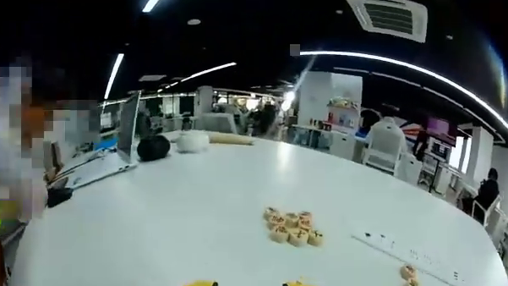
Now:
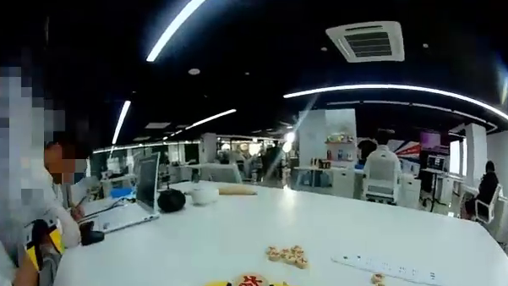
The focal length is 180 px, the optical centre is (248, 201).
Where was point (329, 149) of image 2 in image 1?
[331, 111]
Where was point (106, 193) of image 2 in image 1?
[94, 148]
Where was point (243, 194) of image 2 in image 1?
[238, 143]
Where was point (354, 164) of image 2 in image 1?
[355, 132]
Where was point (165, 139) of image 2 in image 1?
[159, 91]
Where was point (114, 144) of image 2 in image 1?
[107, 98]
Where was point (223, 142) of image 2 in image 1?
[220, 96]
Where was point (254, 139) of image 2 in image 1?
[253, 94]
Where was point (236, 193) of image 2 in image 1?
[229, 142]
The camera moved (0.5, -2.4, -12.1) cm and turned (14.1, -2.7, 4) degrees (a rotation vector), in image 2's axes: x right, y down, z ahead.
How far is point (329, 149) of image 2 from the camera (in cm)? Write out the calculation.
In image 1: (331, 111)
Lens distortion: too large to triangulate
Estimated depth ≈ 366.2 cm
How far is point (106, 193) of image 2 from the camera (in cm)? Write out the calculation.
In image 1: (94, 148)
Lens distortion: too large to triangulate
Estimated depth ≈ 388.6 cm
